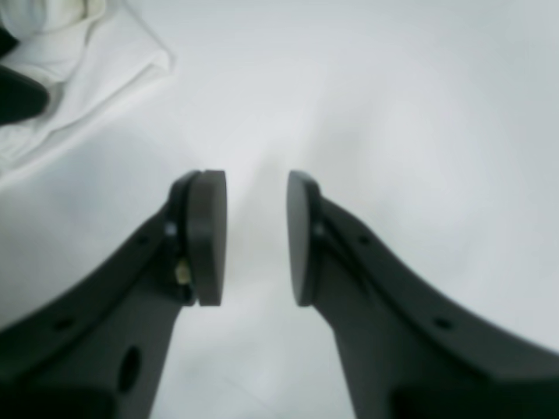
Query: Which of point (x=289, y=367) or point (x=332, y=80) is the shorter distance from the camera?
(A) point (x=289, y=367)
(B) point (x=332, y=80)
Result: A
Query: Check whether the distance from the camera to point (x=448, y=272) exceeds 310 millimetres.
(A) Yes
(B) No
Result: B
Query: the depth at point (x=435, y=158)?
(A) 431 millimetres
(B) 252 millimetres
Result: B
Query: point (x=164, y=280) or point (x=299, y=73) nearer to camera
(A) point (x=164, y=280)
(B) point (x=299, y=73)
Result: A
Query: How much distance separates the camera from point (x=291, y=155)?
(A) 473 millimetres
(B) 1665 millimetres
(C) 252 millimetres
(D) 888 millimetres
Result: C
